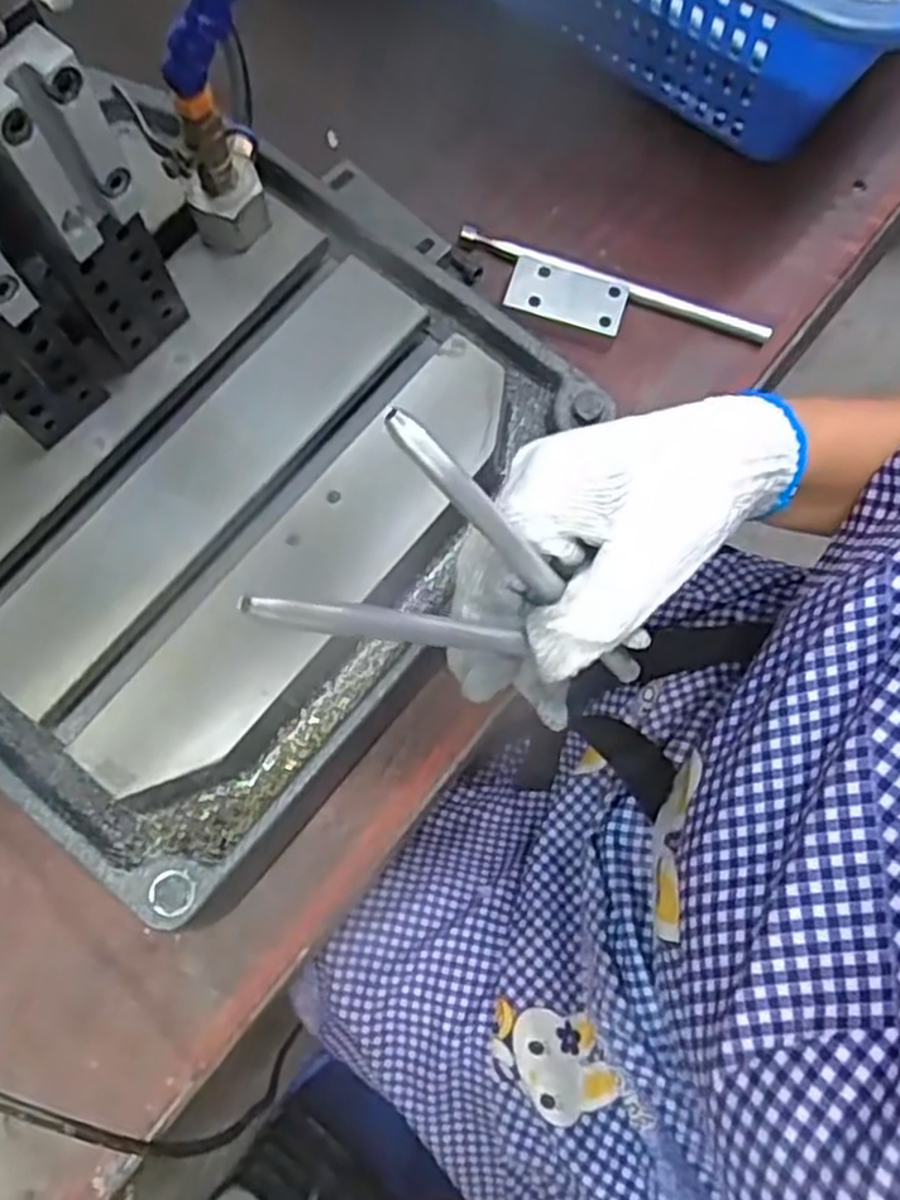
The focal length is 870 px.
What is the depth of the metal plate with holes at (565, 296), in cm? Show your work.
Opposite edges: (509, 279), (624, 312)
True size ≈ 6.2 cm
Size in the image = √((624 - 509)² + (312 - 279)²) = 120 px
Depth = focal length × true size / size in the image = 870 × 6.2 / 120 = 45.0 cm
